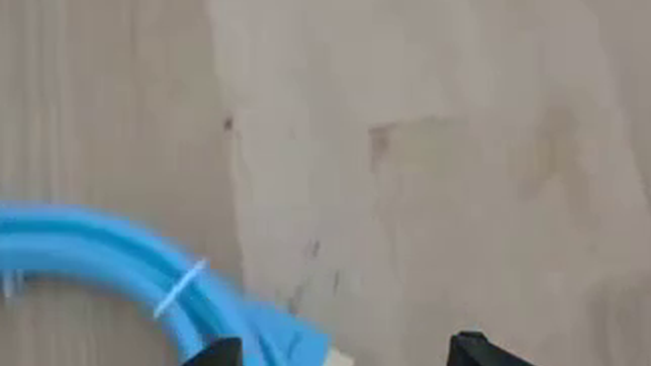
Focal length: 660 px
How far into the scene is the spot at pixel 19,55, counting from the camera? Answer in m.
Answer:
Close to 0.221 metres.
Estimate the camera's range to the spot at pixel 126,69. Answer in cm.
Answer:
Looks like 22.5 centimetres.
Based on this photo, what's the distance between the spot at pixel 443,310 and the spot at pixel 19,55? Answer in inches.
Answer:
~6.6 inches
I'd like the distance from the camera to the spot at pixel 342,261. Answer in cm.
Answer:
Its depth is about 21.4 centimetres.
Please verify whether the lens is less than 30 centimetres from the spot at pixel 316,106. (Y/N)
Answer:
Y.
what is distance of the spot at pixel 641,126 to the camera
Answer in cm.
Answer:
I'd estimate 24.6 centimetres.
